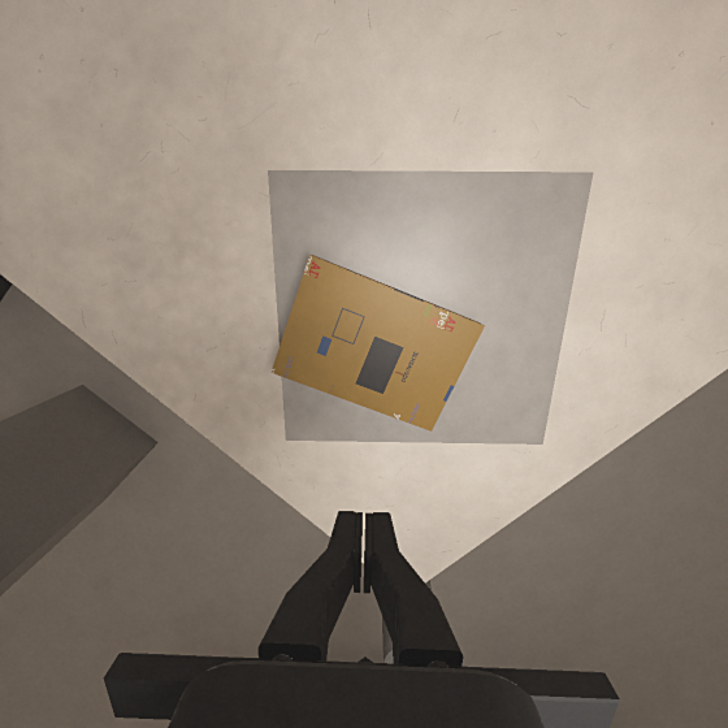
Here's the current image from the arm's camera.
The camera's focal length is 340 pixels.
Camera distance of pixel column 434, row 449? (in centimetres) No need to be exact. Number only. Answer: 42
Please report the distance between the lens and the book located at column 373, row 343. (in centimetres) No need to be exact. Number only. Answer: 36
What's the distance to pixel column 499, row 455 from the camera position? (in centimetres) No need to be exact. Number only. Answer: 42
